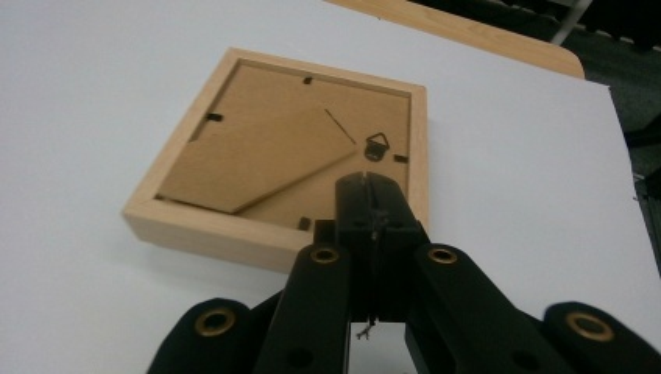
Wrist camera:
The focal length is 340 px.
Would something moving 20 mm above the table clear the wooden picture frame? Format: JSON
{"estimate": false}

